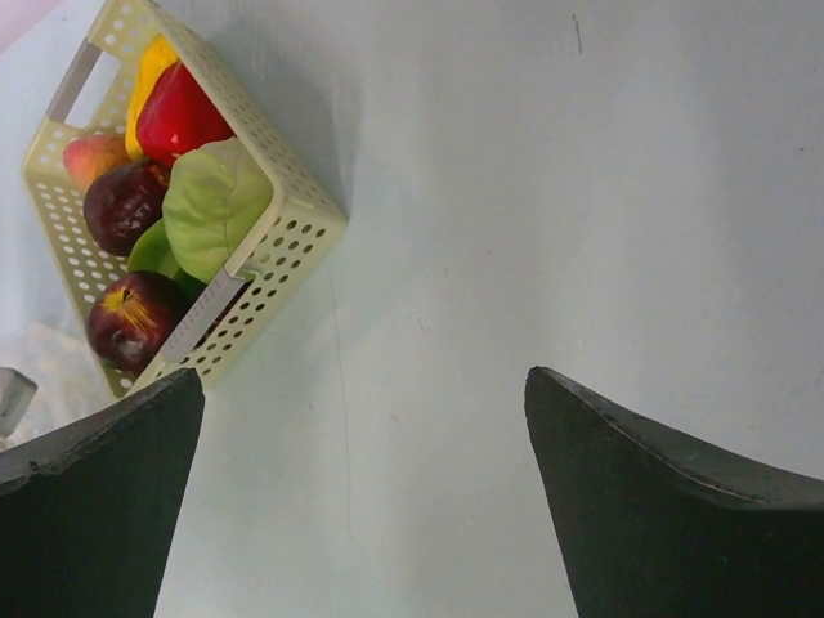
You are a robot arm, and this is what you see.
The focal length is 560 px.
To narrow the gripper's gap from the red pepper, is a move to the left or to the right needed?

Left.

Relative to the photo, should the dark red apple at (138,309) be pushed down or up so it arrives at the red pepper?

Up.

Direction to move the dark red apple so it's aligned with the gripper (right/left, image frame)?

Right.

